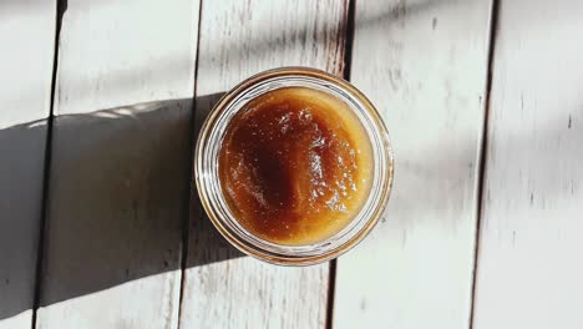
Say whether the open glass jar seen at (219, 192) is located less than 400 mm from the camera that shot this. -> no
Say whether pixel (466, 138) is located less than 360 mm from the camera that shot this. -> no
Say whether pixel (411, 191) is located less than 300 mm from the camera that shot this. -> no
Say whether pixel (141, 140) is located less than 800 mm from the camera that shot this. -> yes
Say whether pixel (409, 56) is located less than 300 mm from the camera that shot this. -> no
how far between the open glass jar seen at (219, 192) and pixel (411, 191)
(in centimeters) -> About 8.5 cm apart.
